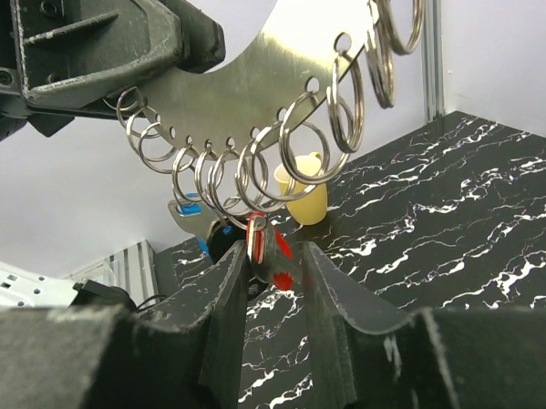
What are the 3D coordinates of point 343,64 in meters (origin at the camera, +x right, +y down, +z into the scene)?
(0.015, -0.030, 0.075)

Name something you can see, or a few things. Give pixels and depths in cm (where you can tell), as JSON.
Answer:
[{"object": "flat silvery-brown metal keyring", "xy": [257, 67]}, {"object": "tiny red plastic-headed key", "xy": [256, 240], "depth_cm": 13.6}, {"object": "tiny blue plastic-headed key", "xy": [192, 207]}]

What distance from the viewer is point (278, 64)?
8.8cm

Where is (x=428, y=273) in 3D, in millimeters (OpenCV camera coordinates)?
(211, 94, 477)

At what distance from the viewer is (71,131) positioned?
0.605m

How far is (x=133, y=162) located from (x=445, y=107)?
0.702 meters

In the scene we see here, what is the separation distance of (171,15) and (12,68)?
0.094 meters

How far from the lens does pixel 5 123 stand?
0.263 m

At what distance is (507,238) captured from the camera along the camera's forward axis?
48.5 cm

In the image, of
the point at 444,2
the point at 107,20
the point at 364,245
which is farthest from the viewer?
the point at 444,2

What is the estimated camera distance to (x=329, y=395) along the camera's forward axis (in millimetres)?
76

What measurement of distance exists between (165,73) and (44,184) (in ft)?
2.049

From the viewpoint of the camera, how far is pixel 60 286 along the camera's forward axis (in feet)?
1.321

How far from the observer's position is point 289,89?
0.286 feet

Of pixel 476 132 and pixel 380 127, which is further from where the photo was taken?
pixel 380 127

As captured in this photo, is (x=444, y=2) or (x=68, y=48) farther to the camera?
(x=444, y=2)

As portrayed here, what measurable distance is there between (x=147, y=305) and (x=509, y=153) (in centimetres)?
68.4

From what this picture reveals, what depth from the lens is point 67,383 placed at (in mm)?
31
